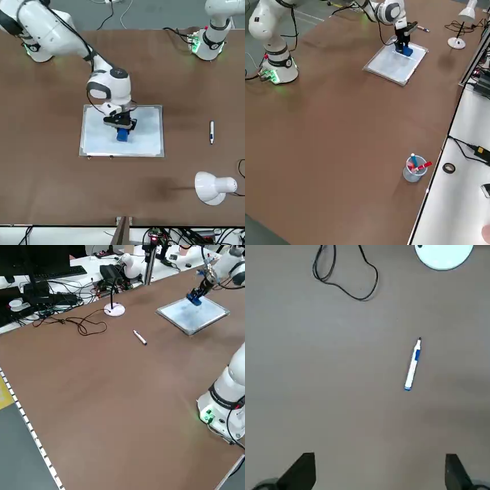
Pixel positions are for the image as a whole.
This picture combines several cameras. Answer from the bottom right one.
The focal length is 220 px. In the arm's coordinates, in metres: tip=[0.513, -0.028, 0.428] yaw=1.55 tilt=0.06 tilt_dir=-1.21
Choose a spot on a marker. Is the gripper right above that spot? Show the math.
Marker: pixel (413, 364)
Going straight down, the gripper lands at: (402, 380)
Error right in the image ≈ 0.027 m
Error up in the image ≈ 0.041 m
Image right, in the arm's axes = (cos(yaw), sin(yaw)) = (cos(1.55), sin(1.55)) = (0.021, 1.000)
Image up, in the arm's axes = (-sin(yaw), cos(yaw)) = (-1.000, 0.021)
Move = error right × image right + error up × image up = 0.027 × (0.021, 1.000) + 0.041 × (-1.000, 0.021) = (-0.040, 0.028) m
Target = tip + move = (0.513, -0.028) + (-0.040, 0.028) = (0.473, 0.000) m
Distance to move = √((-0.040)² + 0.028²) = 0.049 m
Lined up (within 0.02 m)? 0.049 ≥ 0.02, so no
